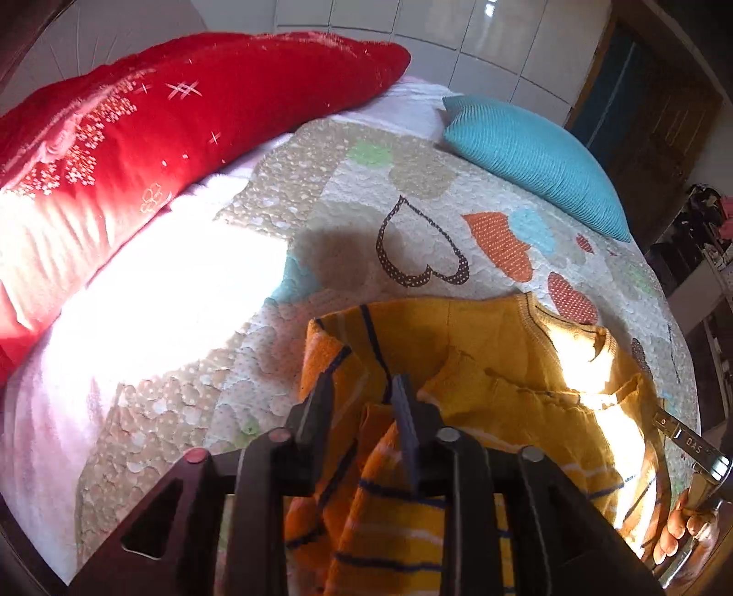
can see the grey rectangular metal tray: no
